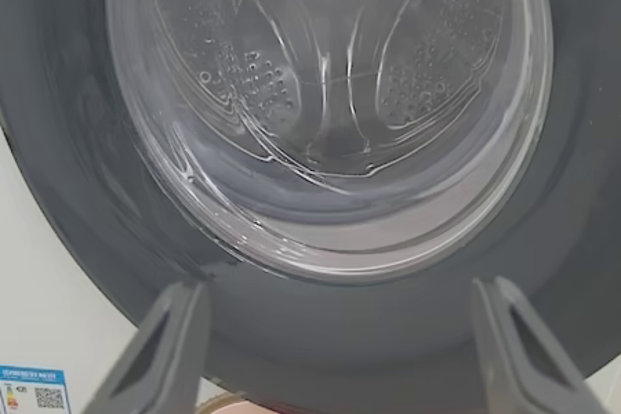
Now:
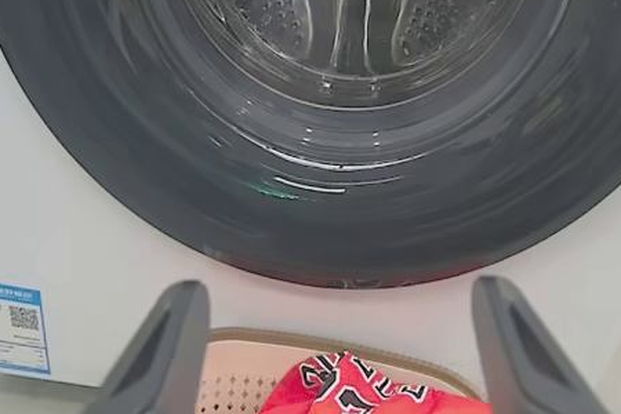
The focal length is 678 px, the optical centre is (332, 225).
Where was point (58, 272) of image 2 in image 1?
[77, 353]
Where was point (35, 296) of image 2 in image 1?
[58, 375]
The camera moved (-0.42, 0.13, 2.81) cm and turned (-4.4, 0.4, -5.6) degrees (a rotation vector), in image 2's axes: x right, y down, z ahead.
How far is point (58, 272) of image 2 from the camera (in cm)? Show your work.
In image 1: (77, 353)
Lens distortion: small
Without the rotation = (77, 353) rotated by (4.4, -0.4, 5.6) degrees = (66, 275)
Disparity in x = 66 - 58 = 8 px, too small to triangulate
Depth by eye: about 59.5 cm
